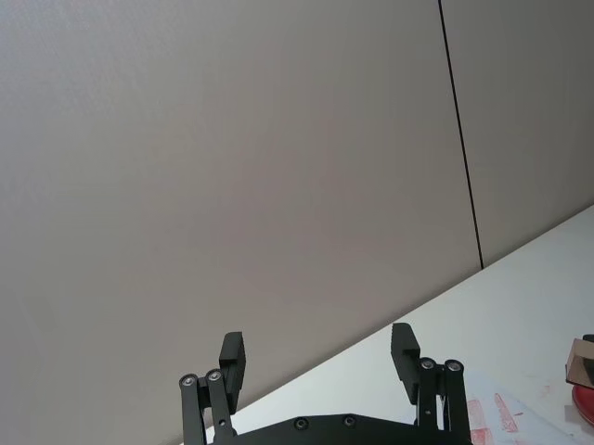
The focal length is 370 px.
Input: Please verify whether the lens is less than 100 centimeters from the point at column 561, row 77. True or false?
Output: True
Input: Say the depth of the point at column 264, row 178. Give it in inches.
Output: Maybe 15.0 inches.
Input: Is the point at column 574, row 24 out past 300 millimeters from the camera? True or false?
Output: True
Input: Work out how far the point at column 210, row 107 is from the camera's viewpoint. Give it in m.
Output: Its depth is about 0.349 meters.
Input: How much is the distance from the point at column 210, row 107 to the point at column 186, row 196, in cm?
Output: Roughly 8.8 centimeters.
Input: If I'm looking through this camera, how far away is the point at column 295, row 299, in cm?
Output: The camera is 41.9 centimeters from the point at column 295, row 299.
